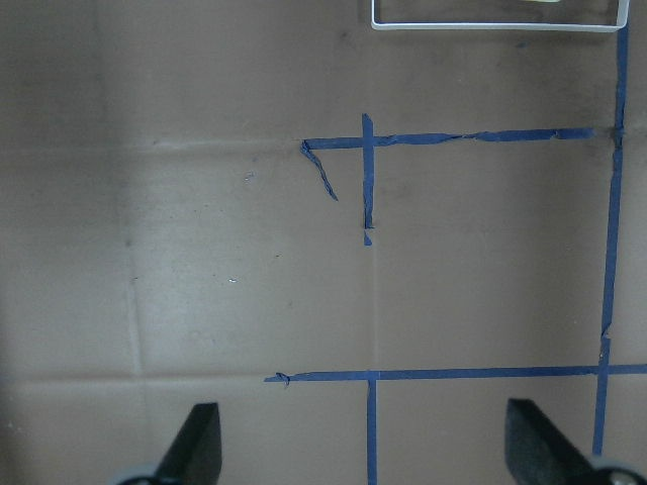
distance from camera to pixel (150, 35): 44.3 cm
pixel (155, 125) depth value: 45.7 cm
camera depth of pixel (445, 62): 43.9 cm
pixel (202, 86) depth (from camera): 44.9 cm
